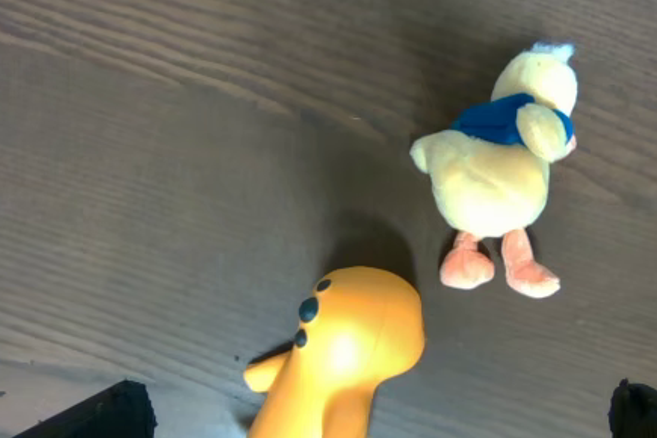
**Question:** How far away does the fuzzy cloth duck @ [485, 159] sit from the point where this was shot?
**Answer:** ~25.5 cm.

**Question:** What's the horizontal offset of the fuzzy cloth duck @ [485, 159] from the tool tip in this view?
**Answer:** Right 5.7 cm.

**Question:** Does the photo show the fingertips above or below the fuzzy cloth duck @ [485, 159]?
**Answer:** Below.

